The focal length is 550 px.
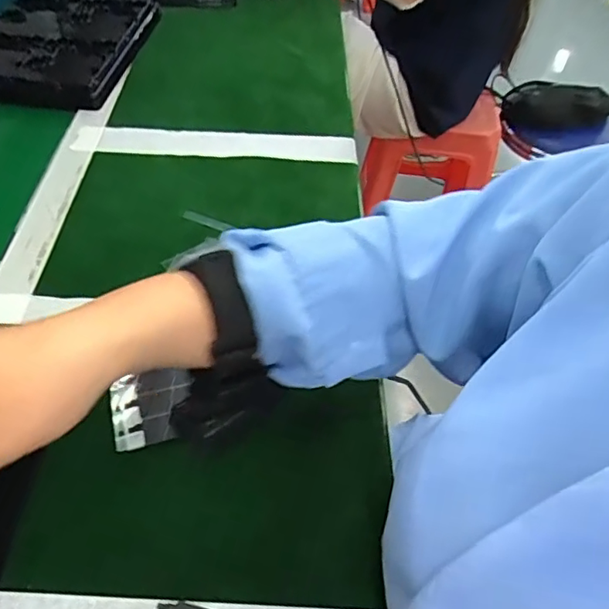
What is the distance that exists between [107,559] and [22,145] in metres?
0.514

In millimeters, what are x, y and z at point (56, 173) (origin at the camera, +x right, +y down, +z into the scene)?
(-261, -137, 568)

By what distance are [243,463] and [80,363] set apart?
0.548 ft

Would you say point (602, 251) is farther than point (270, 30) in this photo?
No

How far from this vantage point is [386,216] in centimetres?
34.4

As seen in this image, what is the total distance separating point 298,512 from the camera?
363 millimetres

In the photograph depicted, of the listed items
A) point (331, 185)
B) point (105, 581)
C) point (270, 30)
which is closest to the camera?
point (105, 581)

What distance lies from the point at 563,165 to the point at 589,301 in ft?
0.284

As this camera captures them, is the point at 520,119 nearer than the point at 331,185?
No

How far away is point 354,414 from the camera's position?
0.417m

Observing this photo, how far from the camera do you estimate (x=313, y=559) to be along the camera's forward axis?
34.4 centimetres

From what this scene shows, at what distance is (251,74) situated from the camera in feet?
2.418

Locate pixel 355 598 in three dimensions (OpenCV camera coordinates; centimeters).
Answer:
(3.0, 17.9, 33.0)

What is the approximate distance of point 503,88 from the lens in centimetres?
140.6

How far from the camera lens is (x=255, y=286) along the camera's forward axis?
278 mm

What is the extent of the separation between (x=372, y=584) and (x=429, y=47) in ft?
3.803

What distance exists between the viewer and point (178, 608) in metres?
0.319

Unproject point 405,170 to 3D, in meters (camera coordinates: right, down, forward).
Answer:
(0.306, -0.408, 1.706)

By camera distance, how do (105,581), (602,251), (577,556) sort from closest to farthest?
(577,556)
(602,251)
(105,581)

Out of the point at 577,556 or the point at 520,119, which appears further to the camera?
the point at 520,119

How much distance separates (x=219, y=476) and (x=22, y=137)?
0.505 metres

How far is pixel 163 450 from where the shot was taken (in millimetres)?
377

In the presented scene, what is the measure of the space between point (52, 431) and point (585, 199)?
0.262 meters
